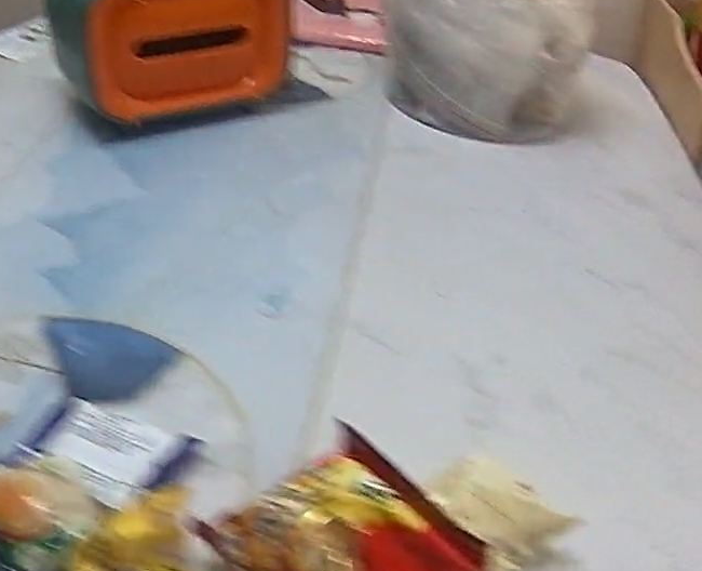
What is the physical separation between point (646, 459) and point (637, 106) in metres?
0.565

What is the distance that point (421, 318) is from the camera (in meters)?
0.512

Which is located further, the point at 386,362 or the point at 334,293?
the point at 334,293

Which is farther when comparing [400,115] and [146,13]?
[400,115]

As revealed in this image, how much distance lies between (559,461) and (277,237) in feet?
0.831

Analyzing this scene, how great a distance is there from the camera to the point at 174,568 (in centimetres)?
32.0

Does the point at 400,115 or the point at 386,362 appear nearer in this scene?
the point at 386,362

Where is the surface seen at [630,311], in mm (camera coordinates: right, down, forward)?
(200, 10, 551)

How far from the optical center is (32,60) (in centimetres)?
84.0

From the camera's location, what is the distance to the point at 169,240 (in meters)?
0.555

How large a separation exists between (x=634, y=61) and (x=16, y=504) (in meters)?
0.990

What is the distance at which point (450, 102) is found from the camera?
730mm

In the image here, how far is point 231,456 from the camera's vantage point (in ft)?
1.322

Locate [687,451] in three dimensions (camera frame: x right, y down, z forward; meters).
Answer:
(0.206, 0.086, 0.448)

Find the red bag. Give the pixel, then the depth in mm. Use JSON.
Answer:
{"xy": [323, 563], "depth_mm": 294}

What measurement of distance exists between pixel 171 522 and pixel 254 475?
0.247 feet

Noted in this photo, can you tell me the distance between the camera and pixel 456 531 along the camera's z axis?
31.7 cm

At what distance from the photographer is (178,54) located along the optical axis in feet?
2.159
